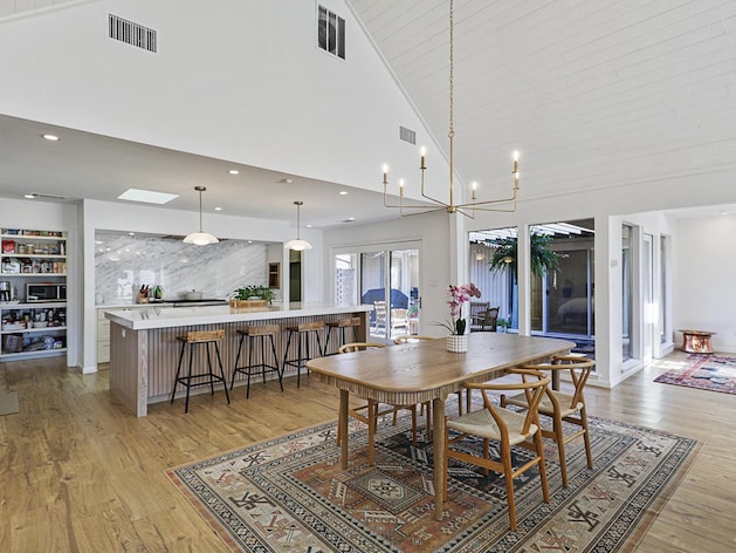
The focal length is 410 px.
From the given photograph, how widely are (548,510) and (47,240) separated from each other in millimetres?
7816

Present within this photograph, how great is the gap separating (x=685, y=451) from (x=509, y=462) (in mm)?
1983

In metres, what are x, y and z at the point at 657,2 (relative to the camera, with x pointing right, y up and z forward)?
(2.51, 2.37, 3.62)

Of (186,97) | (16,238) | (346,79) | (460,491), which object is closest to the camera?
(460,491)

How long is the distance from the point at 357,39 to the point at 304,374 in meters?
4.52

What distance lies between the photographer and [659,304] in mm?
7154

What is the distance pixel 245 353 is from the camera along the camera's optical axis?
5216 millimetres

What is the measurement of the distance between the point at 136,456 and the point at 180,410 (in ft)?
3.73

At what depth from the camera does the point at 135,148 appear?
3601 millimetres

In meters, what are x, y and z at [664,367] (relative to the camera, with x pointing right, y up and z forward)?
(4.45, -1.36, 6.27)

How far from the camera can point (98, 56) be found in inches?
127

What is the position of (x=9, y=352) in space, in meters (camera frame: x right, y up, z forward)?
(-5.60, -1.18, 6.43)

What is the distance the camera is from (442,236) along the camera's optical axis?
22.6 feet

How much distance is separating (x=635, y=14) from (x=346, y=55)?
9.83 ft

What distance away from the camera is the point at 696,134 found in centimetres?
437

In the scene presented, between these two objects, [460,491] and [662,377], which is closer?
[460,491]

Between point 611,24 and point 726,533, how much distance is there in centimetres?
413

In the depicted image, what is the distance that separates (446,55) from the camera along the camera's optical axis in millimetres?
5010

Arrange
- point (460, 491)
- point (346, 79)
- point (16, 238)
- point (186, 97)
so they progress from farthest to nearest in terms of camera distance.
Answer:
point (16, 238), point (346, 79), point (186, 97), point (460, 491)

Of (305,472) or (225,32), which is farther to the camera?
(225,32)

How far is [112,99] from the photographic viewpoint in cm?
329

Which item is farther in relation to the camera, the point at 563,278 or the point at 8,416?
the point at 563,278

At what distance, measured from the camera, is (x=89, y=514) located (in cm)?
236
